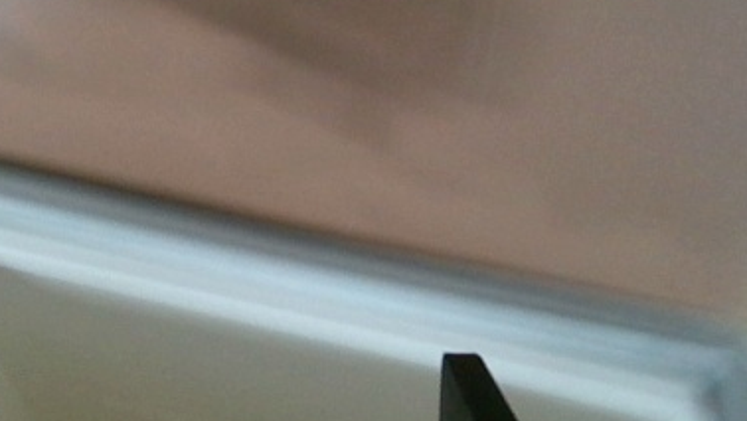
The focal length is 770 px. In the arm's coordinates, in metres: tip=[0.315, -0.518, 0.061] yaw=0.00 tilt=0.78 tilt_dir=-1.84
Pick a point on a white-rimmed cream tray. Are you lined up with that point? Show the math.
White-rimmed cream tray: at (297, 285)
Spot straight below the gripper: (288, 147)
Offset right in the image ≈ 0.007 m
Offset up in the image ≈ -0.042 m
Image right, in the arm's axes = (cos(yaw), sin(yaw)) = (cos(0.00), sin(0.00)) = (1.000, 0.000)
Image up, in the arm's axes = (-sin(yaw), cos(yaw)) = (0.000, 1.000)
Move = offset right × image right + offset up × image up = 0.007 × (1.000, 0.000) + (-0.042) × (0.000, 1.000) = (0.007, -0.042) m
New position = tip + move = (0.315, -0.518) + (0.007, -0.042) = (0.322, -0.560) m
Length of the move = √(0.007² + (-0.042)²) = 0.043 m
Lined up (within 0.02 m)? 0.043 ≥ 0.02, so no
